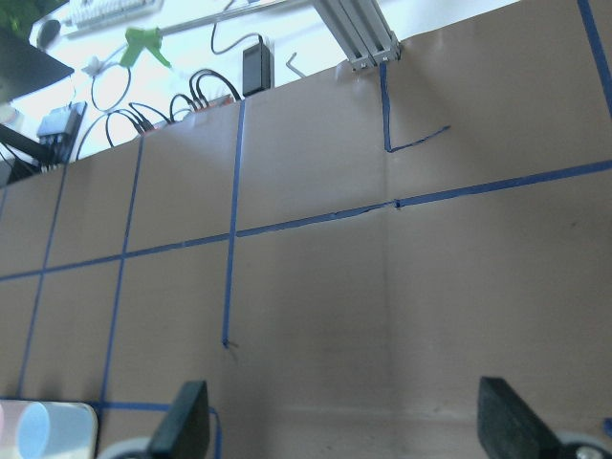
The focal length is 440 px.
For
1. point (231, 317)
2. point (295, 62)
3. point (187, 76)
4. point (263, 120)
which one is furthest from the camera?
point (187, 76)

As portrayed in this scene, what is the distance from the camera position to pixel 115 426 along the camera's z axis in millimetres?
668

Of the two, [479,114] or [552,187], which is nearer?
[552,187]

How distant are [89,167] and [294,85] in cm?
49.3

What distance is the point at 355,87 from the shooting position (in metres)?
0.624

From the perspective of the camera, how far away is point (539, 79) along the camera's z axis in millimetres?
497

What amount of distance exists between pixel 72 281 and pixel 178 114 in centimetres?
37.2

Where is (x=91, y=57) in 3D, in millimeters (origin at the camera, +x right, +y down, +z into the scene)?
(-573, -454, 1173)

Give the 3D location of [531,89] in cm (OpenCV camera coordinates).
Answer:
(25.1, -15.7, 49.8)

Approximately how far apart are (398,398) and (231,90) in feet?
1.910

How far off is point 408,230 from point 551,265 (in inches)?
5.96

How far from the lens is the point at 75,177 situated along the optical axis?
3.051 feet

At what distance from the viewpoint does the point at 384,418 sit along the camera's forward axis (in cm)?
47.1

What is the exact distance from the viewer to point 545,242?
17.48 inches

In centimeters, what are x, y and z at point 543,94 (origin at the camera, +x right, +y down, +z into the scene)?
(26.0, -14.9, 48.9)

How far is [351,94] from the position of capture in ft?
2.047

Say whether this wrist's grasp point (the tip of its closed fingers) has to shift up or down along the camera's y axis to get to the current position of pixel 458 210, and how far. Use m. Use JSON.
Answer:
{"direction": "up", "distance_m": 0.079}

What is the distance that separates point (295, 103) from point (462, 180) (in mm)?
288

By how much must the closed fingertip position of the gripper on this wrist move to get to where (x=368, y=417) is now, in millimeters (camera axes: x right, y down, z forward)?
(54, 145, 320)

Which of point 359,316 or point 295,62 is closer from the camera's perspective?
point 359,316

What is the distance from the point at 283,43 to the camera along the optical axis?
833 millimetres

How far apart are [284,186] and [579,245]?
1.211 ft

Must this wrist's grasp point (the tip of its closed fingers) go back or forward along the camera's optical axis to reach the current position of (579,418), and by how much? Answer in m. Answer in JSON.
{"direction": "forward", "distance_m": 0.228}

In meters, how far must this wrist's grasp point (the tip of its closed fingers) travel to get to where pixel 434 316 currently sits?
0.342

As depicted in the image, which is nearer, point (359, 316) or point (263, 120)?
point (359, 316)

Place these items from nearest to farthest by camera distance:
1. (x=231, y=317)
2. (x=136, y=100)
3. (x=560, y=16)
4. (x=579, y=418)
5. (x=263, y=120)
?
(x=579, y=418) → (x=560, y=16) → (x=231, y=317) → (x=263, y=120) → (x=136, y=100)

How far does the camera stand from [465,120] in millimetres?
527
